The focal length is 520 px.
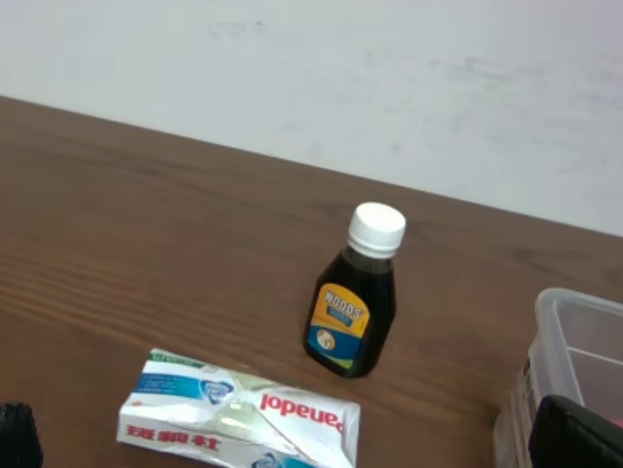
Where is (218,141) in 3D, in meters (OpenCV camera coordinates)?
(-0.114, -0.112, 0.628)

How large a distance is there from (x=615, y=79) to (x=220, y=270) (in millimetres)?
434

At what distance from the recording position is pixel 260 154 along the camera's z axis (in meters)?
0.628

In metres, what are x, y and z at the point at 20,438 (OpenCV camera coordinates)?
(-0.051, 0.036, 0.086)

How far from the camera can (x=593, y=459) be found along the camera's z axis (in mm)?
71

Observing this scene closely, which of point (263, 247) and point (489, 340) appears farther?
point (263, 247)

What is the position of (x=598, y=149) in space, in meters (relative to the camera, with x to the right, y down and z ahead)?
(0.303, -0.089, 0.573)

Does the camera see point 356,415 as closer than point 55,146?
Yes

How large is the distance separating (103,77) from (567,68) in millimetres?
510

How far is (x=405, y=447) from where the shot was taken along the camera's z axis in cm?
30.5

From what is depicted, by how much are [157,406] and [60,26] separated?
51.2 centimetres

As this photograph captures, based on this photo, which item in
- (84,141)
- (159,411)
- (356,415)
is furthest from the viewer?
(84,141)

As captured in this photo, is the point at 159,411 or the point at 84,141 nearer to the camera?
the point at 159,411

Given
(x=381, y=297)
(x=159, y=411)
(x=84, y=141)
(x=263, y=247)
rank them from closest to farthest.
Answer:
(x=159, y=411), (x=381, y=297), (x=263, y=247), (x=84, y=141)

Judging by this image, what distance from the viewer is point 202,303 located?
0.376m

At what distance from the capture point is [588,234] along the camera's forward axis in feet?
1.996

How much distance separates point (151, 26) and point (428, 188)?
36.5 cm

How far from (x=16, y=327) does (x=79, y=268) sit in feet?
0.238

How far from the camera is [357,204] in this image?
1.855 feet

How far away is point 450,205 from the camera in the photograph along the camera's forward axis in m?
0.607

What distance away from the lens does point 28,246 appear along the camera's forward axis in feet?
1.288

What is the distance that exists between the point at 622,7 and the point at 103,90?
0.554 m

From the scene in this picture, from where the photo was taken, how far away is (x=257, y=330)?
36.5 cm
